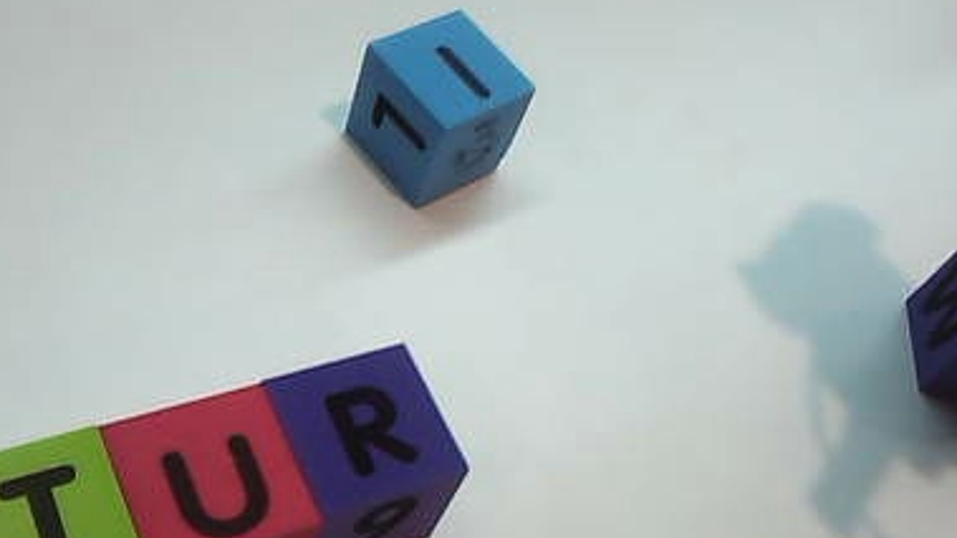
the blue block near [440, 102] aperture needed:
0.078m
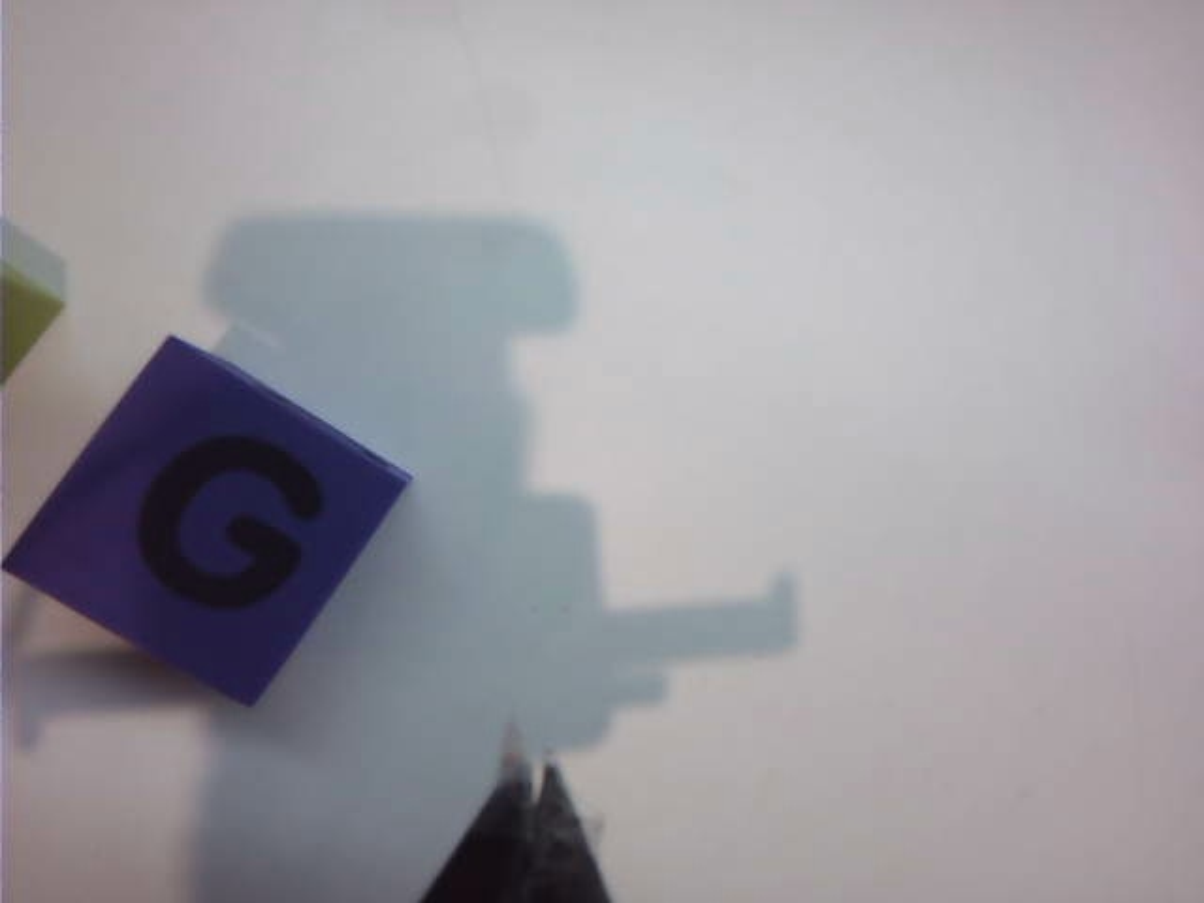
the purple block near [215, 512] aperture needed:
0.050m
